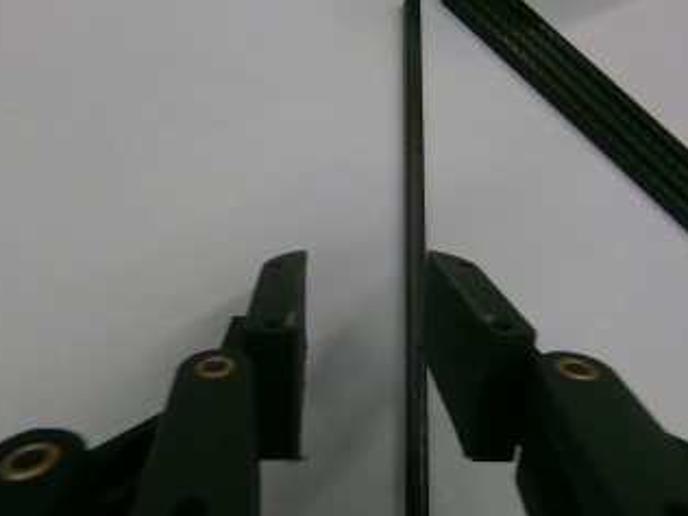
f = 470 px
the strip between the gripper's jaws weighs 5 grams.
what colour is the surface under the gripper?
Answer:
it's a pale grey or off-white.
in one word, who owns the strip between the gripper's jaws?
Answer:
unknown
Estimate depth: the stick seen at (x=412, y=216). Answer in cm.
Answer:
14.2 centimetres
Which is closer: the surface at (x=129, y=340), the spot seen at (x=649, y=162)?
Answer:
the surface at (x=129, y=340)
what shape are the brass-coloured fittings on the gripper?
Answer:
round rings
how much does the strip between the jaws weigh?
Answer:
5 grams
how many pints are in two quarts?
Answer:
four pints
